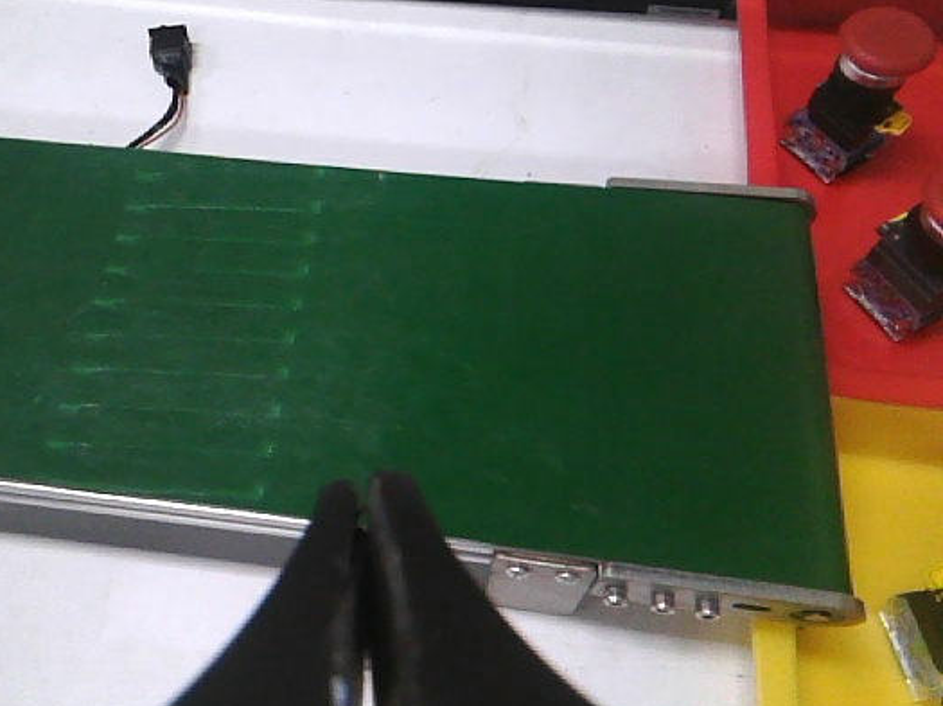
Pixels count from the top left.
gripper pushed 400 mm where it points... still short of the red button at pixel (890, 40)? No.
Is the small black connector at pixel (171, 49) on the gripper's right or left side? Left.
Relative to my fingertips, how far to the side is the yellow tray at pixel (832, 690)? Right 16.4 cm.
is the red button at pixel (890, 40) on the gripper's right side Yes.
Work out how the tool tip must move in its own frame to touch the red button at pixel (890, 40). Right 21.2 cm, up 4.5 cm, forward 28.5 cm.
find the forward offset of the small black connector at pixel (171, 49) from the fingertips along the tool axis Around 39.8 cm.
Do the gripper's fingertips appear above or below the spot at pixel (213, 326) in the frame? Below.
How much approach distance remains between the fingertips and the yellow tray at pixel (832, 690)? Around 15.4 cm.
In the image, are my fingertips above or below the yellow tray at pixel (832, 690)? Above.
